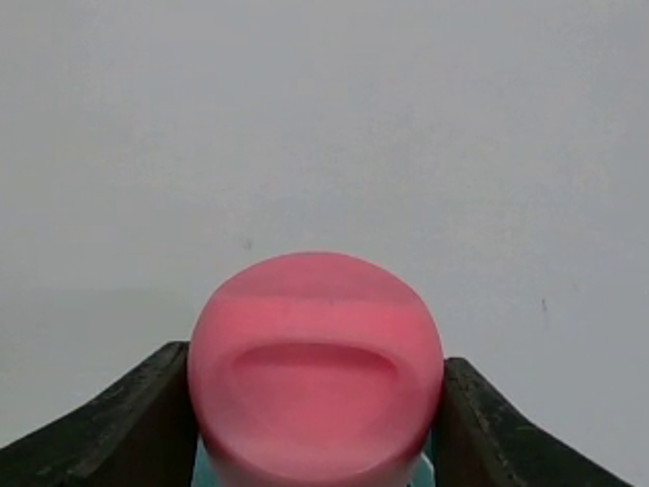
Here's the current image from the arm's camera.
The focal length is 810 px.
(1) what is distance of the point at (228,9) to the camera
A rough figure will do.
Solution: about 18 in
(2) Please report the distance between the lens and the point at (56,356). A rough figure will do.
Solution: about 14 in
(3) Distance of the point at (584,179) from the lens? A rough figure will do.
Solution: about 18 in
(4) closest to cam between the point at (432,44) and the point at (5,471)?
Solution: the point at (5,471)
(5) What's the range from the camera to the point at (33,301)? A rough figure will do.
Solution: about 14 in
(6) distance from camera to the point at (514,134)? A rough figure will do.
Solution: about 18 in
